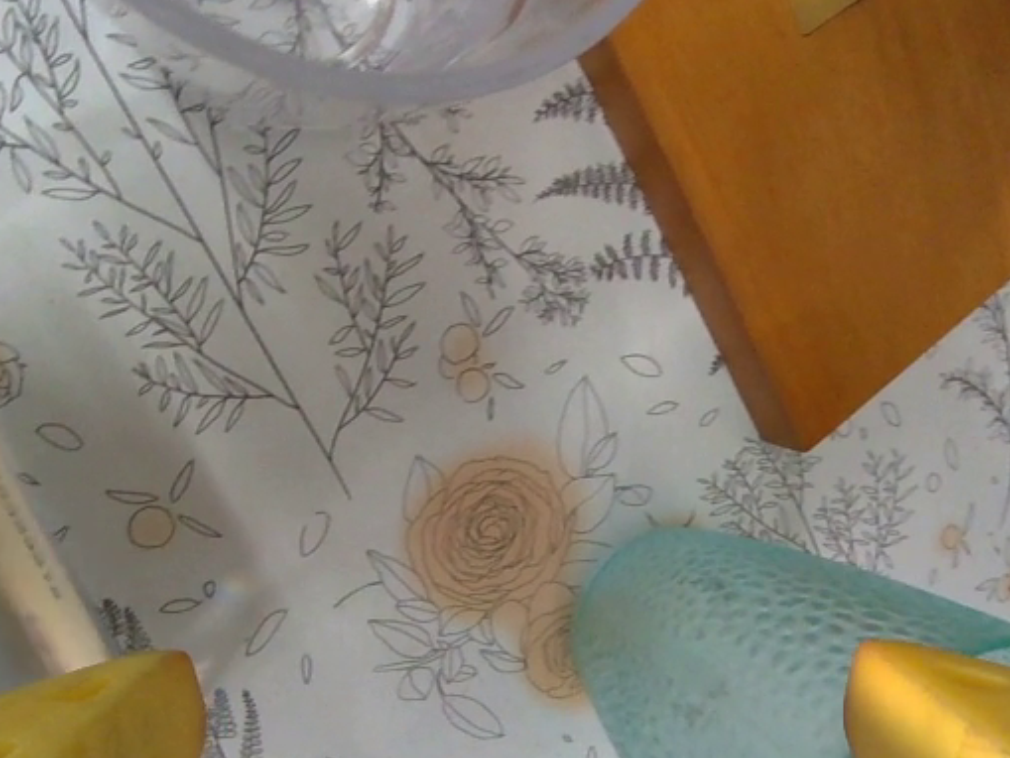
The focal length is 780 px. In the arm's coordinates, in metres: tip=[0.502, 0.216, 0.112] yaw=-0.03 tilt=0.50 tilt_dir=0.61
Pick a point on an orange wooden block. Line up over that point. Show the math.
Orange wooden block: at (852, 179)
Going straight down, the gripper lands at: (356, 491)
Error right in the picture ≈ 0.124 m
Error up in the picture ≈ 0.071 m
Picture right, in the arm's axes = (cos(yaw), sin(yaw)) = (cos(-0.03), sin(-0.03)) = (1.000, -0.030)
Picture up, in the arm's axes = (-sin(yaw), cos(yaw)) = (0.030, 1.000)
Move = error right × picture right + error up × picture up = 0.124 × (1.000, -0.030) + 0.071 × (0.030, 1.000) = (0.126, 0.067) m
Target = tip + move = (0.502, 0.216) + (0.126, 0.067) = (0.628, 0.283) m
Length of the move = √(0.126² + 0.067²) = 0.143 m
Lined up before moving (within 0.02 m)? 0.143 ≥ 0.02, so no
